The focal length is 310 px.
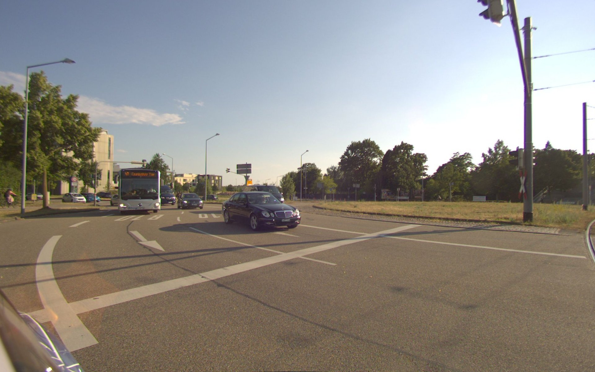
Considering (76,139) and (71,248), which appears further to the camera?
(76,139)

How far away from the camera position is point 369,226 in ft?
42.3

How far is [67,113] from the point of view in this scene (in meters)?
24.6

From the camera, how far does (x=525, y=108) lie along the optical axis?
13.2 metres

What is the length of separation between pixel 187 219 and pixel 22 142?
16.1 metres

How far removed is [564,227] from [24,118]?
97.4 ft

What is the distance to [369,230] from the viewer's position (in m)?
11.4

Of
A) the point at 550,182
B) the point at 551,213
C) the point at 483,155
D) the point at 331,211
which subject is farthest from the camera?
the point at 483,155

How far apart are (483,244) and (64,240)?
476 inches

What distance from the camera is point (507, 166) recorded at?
205 ft

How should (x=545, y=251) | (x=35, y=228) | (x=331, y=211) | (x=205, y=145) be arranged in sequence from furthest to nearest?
(x=205, y=145), (x=331, y=211), (x=35, y=228), (x=545, y=251)

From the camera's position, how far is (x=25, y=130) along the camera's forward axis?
2028 centimetres

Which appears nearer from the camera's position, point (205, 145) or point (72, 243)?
point (72, 243)

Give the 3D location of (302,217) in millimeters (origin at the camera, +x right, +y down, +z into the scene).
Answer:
(567, 1759, 17273)

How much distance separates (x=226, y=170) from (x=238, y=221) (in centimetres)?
4578

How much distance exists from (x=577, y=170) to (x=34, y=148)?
8142 centimetres

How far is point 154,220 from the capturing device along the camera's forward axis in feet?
52.1

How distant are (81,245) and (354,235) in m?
7.92

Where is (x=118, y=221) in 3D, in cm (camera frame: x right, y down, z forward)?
(-865, 177, 1535)

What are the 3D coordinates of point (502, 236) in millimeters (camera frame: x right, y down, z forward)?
(6619, 1586, 9777)

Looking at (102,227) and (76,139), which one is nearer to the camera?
(102,227)

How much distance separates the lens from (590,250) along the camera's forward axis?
25.0ft

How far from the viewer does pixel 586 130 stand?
2494cm
